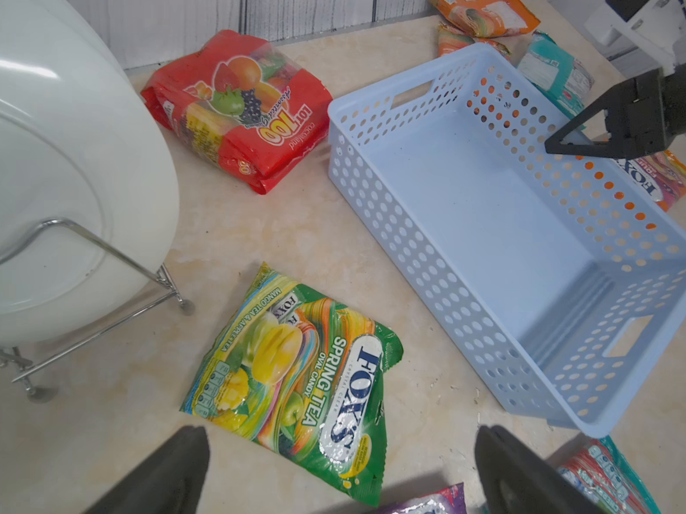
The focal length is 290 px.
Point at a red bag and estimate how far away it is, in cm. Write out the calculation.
Position in the image: (237, 100)
Opposite edges: (179, 58), (307, 152)
Span in pixels = √((307 - 179)² + (152 - 58)²) = 159 px
Real span ≈ 16.1 cm
Distance from the camera = focal length · real span / span in pixels = 290 · 16.1 / 159 = 29.4 cm
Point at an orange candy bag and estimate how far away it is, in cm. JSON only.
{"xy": [487, 13], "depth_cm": 47.5}
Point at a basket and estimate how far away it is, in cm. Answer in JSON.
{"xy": [542, 257], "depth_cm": 34.6}
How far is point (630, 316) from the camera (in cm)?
29.3
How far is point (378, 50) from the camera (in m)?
0.443
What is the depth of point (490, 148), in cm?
39.8
